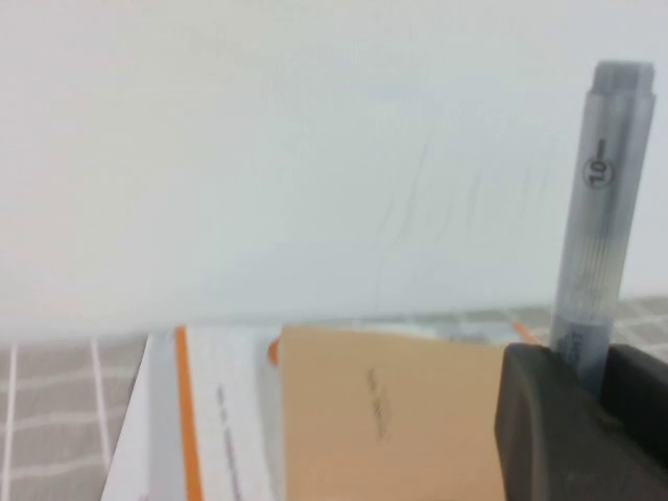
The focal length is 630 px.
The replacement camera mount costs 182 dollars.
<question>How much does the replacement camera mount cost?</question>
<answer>182 dollars</answer>
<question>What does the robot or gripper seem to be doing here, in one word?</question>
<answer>Grasping</answer>
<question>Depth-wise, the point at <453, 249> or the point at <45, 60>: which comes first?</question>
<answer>Looking at the point at <453, 249> and the point at <45, 60>, what sits nearer the lens is the point at <45, 60>.</answer>
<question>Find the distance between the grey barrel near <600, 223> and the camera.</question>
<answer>Looking through the camera, the grey barrel near <600, 223> is about 4.3 inches away.</answer>
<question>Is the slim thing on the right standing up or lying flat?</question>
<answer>It is standing nearly upright, with a slight tilt.</answer>
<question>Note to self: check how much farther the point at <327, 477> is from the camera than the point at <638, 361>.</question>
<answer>Measured from the camera, the point at <327, 477> sits behind the point at <638, 361> by 9.1 inches.</answer>
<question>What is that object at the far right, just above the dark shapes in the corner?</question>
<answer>It looks like a grey pen marked 1.0.</answer>
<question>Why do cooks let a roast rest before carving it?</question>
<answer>Resting helps the meat hold on to its juices when it is cut.</answer>
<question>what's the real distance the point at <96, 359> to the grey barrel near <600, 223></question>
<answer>The 3D distance between the point at <96, 359> and the grey barrel near <600, 223> comes to 15.2 inches.</answer>
